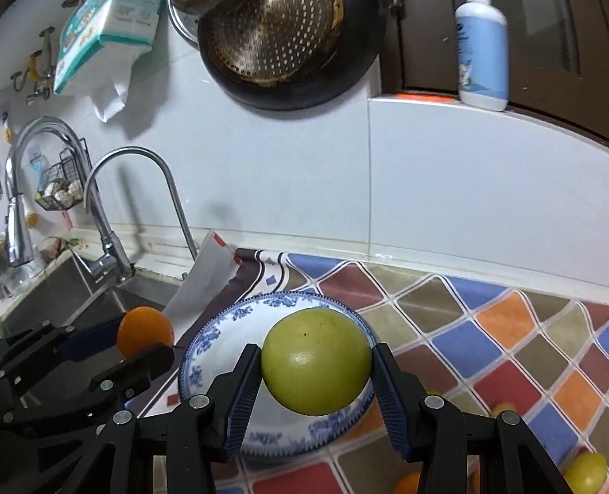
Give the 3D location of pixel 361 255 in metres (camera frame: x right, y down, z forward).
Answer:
(0.075, 0.011, 0.355)

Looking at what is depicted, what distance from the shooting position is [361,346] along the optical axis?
0.099m

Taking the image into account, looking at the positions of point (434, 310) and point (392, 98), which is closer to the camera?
point (392, 98)

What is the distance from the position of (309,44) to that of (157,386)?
0.395 meters

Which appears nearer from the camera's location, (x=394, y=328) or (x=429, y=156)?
(x=429, y=156)

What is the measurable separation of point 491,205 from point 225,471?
1.262 ft

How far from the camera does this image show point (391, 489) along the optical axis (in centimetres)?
14.2

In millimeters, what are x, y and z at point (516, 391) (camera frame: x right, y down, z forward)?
(221, 144, 189)

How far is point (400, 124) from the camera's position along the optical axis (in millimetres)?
259

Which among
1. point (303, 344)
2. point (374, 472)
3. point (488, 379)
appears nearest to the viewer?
point (303, 344)

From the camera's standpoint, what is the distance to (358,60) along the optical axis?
8.84 inches

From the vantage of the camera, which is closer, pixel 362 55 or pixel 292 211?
pixel 362 55

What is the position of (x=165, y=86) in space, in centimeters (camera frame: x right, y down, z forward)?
(-21.6, -25.7, 33.3)

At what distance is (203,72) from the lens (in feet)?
0.996

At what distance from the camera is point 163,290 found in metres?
0.440

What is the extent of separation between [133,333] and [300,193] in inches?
10.54

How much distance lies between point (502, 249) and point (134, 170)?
63.0cm

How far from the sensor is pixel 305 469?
0.169 meters

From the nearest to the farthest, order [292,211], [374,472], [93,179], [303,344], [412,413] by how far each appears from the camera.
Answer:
[412,413]
[303,344]
[374,472]
[93,179]
[292,211]

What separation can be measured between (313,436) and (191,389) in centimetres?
13.4

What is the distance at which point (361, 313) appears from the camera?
0.324 meters

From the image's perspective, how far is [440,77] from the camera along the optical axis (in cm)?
26.1

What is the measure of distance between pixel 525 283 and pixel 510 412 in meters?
0.306
